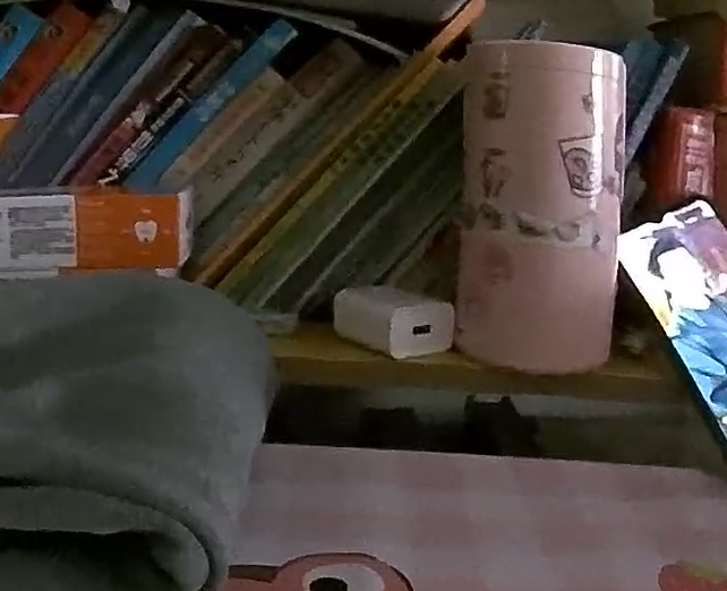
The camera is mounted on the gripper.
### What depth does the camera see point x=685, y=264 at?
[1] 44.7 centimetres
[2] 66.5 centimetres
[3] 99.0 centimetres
1

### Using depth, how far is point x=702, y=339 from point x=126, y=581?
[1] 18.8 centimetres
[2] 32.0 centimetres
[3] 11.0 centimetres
2

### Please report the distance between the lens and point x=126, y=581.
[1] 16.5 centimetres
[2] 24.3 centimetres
2

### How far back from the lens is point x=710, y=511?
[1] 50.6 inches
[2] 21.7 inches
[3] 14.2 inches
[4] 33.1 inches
3

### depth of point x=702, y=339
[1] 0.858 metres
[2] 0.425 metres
2

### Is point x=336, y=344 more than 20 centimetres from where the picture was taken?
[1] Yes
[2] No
1

